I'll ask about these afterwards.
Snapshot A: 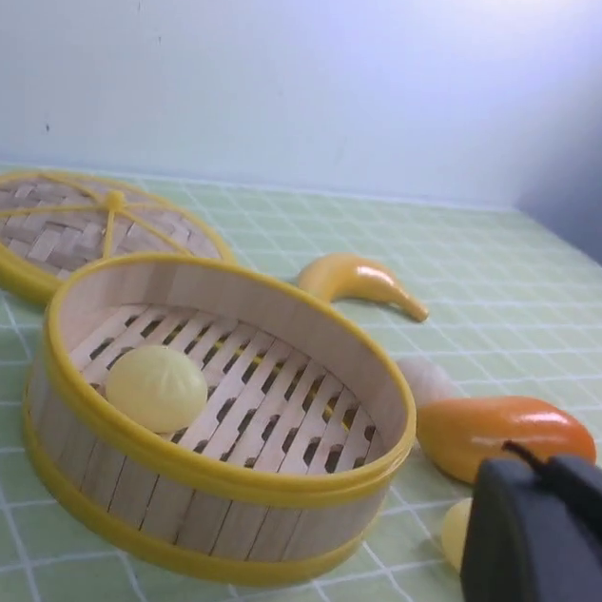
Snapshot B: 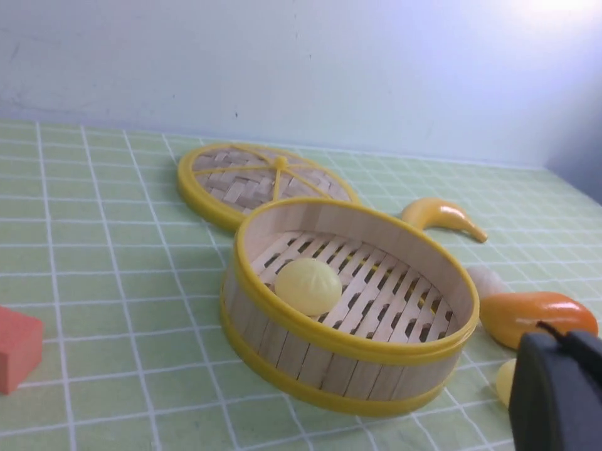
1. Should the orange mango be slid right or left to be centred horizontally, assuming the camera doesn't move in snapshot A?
left
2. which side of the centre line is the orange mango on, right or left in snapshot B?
right
